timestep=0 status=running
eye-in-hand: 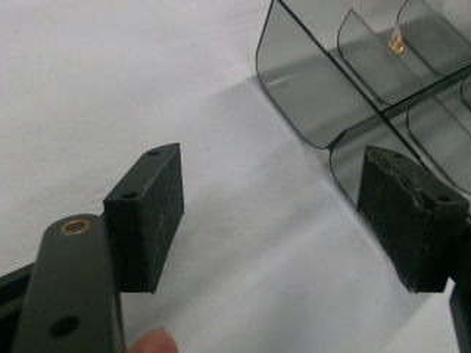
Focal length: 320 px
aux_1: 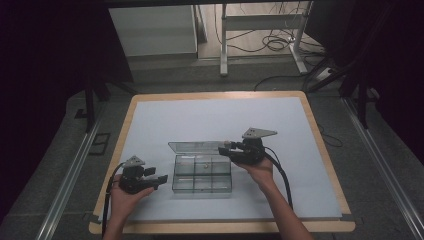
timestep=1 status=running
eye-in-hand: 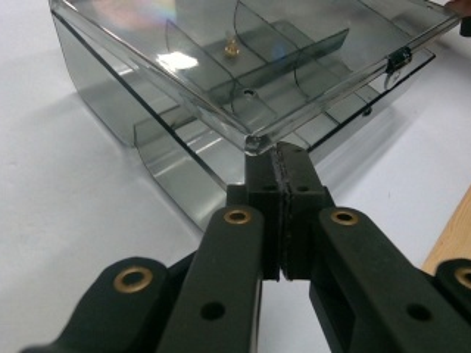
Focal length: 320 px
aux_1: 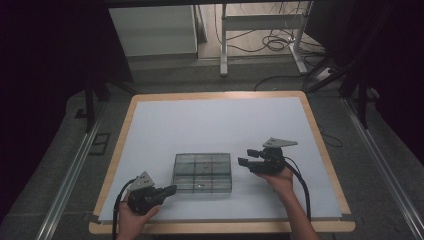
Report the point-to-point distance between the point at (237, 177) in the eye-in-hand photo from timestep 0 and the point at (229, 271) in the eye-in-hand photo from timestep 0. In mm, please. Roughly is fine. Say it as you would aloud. Thirty-nine millimetres.
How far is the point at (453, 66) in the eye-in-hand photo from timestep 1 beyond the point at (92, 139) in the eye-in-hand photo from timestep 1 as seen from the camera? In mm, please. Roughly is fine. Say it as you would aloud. One hundred thirty-four millimetres.
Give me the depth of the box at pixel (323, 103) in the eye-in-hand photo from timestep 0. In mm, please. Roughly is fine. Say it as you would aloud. One hundred thirty millimetres.
